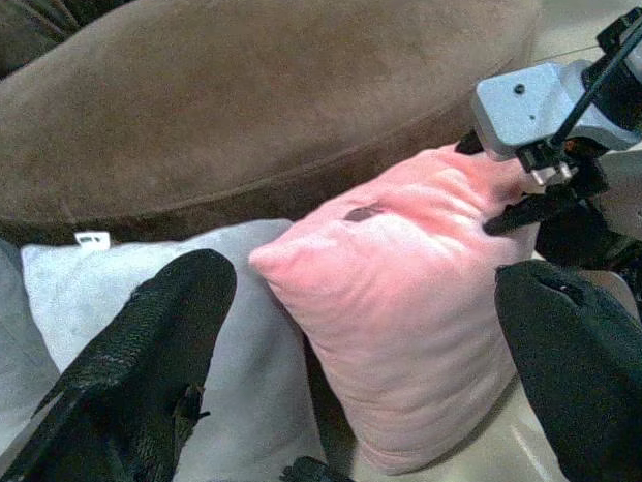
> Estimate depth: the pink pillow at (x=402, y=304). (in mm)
roughly 321 millimeters
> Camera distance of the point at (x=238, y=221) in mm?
roughly 380 millimeters
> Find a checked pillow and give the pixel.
not in the image
